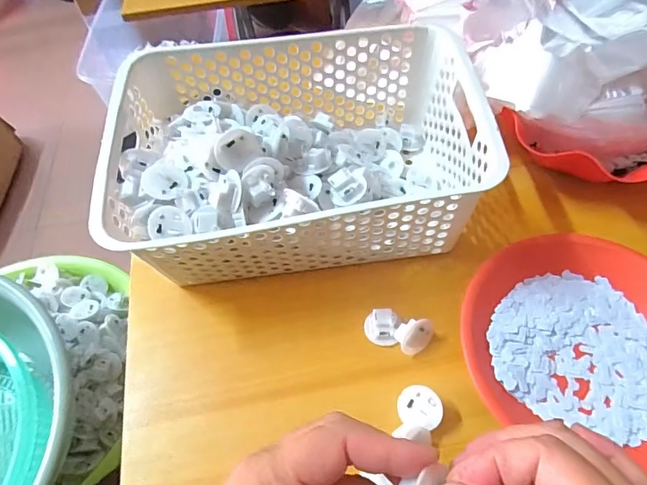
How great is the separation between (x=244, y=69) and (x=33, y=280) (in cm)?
41.8

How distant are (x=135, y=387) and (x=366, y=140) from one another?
312 millimetres

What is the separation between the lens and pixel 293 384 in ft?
1.236

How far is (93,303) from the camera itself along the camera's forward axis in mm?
561

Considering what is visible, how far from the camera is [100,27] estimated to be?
129.6 cm

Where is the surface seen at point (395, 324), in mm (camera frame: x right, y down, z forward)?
(60, 68, 376)

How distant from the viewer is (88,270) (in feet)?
1.997

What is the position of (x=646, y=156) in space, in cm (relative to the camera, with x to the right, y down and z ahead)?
(32.1, -8.5, 44.9)

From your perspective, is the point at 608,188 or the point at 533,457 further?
the point at 608,188

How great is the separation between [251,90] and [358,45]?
0.375 feet

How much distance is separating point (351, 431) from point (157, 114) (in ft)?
1.190

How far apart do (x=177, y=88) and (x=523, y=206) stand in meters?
0.357

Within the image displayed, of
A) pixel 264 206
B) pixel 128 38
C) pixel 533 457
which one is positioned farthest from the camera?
pixel 128 38

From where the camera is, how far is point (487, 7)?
0.430 meters

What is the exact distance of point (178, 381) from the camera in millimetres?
372

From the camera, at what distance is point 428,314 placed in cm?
39.5

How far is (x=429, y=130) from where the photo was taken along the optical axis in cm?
47.7

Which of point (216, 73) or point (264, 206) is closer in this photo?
point (264, 206)

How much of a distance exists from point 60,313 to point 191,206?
336mm

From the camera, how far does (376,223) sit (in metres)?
0.350

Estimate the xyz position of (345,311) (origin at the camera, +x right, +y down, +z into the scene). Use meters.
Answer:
(0.020, 0.061, 0.404)

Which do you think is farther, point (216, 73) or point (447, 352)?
point (216, 73)

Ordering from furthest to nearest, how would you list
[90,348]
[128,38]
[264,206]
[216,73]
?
[128,38], [90,348], [216,73], [264,206]
